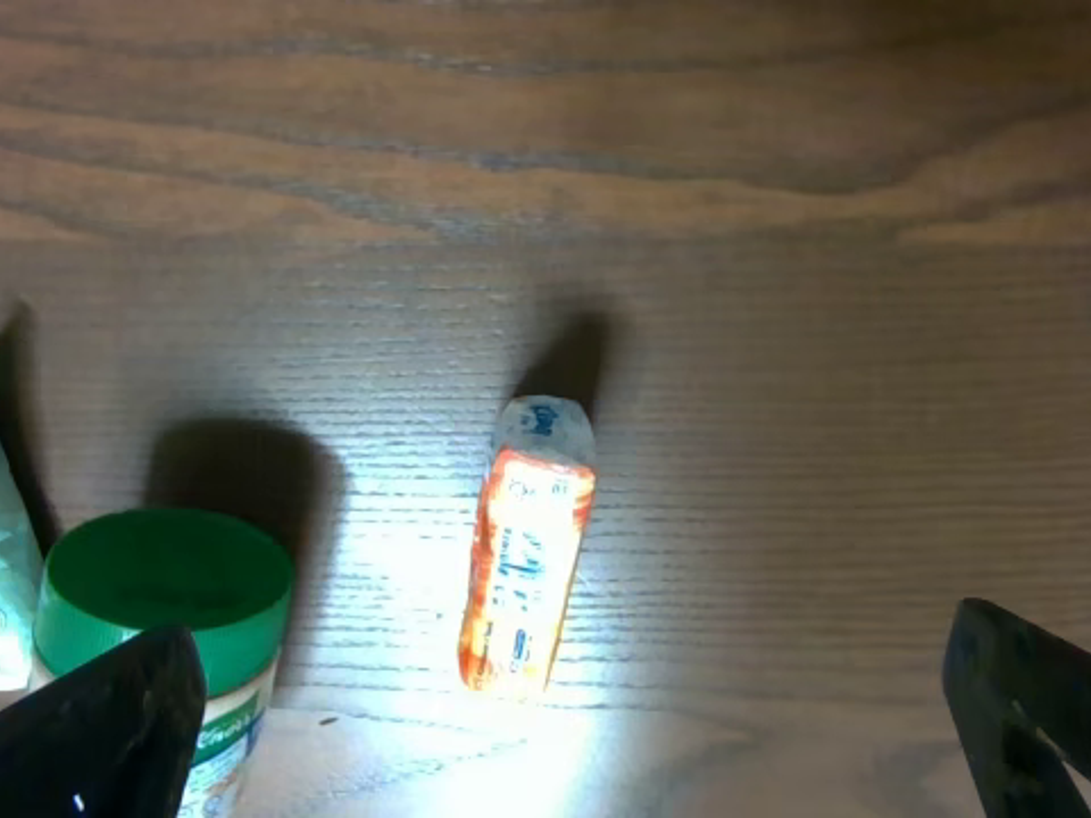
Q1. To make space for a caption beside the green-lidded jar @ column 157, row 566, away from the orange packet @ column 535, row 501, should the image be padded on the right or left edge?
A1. Left

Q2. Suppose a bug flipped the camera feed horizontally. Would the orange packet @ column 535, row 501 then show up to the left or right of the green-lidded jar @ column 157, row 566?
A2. Left

